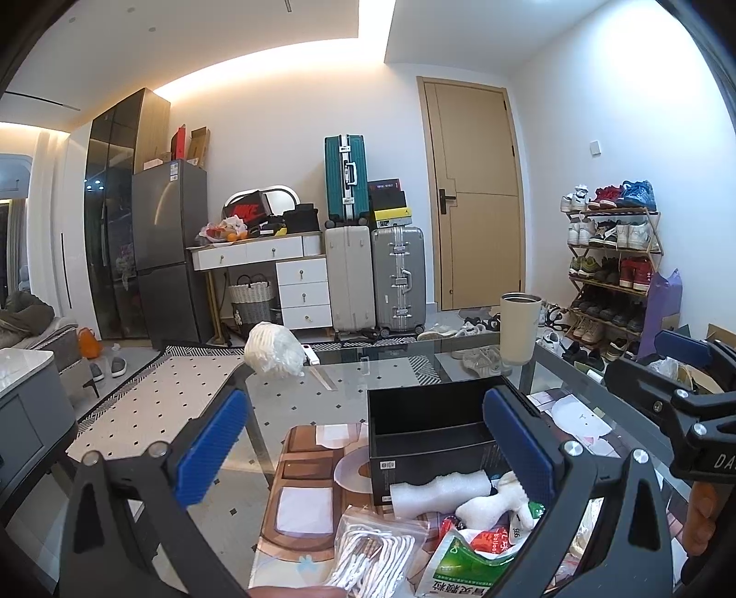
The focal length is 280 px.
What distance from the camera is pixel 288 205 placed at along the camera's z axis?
2.053m

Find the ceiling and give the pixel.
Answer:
[264,27]

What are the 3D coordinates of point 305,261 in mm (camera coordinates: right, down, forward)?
(-394, -285, 1797)

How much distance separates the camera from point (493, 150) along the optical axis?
2.086 metres

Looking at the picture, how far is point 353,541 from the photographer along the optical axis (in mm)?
171

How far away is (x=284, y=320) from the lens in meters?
1.886

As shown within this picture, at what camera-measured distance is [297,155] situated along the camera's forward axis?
203.3 centimetres

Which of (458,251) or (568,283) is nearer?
(568,283)

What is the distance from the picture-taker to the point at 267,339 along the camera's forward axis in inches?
19.33

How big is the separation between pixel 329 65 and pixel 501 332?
264.3 centimetres

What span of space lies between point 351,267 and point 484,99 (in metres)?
2.087

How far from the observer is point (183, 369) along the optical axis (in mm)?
1485

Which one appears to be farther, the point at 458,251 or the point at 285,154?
the point at 458,251

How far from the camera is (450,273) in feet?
7.679

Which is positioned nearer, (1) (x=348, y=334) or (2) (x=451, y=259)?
(1) (x=348, y=334)

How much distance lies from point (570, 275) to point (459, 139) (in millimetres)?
1473

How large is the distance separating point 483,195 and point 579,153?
96.9 cm

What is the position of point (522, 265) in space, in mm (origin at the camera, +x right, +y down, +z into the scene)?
(1470, -378, 2352)
